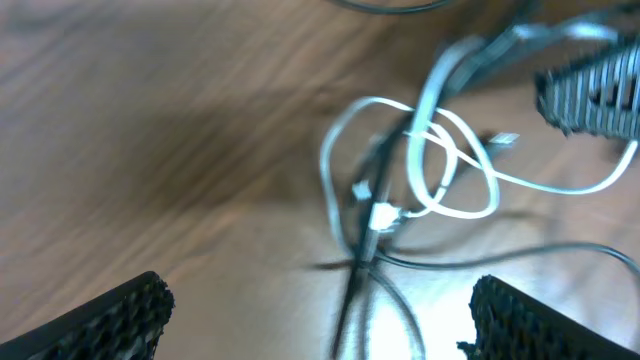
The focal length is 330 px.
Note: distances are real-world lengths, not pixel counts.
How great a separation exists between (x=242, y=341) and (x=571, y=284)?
0.255 m

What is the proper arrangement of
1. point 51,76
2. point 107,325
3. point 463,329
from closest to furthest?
point 107,325, point 463,329, point 51,76

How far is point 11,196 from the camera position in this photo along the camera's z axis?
0.251 metres

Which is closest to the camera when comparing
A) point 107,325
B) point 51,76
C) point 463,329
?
point 107,325

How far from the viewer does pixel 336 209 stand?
0.252 metres

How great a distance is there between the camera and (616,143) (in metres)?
0.262

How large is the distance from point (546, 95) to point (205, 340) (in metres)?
0.258

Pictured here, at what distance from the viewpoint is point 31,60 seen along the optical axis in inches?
10.41

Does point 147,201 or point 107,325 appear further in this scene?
point 147,201

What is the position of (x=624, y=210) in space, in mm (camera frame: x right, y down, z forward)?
(240, 24, 256)

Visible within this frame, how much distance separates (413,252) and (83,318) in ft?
0.722

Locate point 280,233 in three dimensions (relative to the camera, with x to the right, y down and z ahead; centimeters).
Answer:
(-3.2, 4.1, 25.0)

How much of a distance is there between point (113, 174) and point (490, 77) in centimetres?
31.5

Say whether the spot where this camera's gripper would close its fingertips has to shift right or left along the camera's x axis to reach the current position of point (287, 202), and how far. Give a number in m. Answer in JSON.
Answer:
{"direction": "left", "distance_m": 0.026}

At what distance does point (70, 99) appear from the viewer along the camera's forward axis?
261mm

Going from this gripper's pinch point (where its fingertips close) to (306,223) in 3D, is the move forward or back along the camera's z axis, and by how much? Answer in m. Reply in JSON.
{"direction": "forward", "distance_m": 0.156}

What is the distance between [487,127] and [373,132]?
0.093m

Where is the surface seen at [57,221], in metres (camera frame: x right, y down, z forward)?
(-0.205, 0.032, 0.249)

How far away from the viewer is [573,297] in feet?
0.810

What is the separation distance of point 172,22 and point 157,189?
141mm

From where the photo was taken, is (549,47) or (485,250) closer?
(485,250)

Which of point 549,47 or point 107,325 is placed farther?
point 549,47

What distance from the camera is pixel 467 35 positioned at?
0.272 metres

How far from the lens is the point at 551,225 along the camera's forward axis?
0.253 m

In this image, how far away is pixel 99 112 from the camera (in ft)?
0.852

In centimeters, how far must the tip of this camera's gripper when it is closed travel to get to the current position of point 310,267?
15.5

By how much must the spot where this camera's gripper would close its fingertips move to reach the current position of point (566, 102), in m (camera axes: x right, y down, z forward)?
(0.097, -0.064, 0.031)
